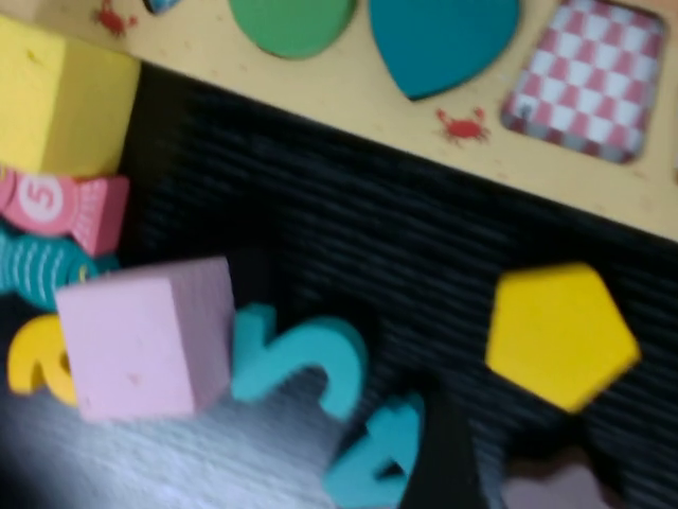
[request] Viewing this photo the right way up, on which side of the yellow block at 564,344 does the teal heart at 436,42 appear: left or right?
[reply] Left.
[request] If the teal heart were nudged slightly leftward in the image, would it get farther sideways from the yellow block at 564,344?
[reply] Yes.
[request] Ranked by vertical place in the image, with rank 1 nearest the top edge, which of the yellow block at 564,344 or the teal heart has the higher-numbered rank?
[reply] The yellow block.
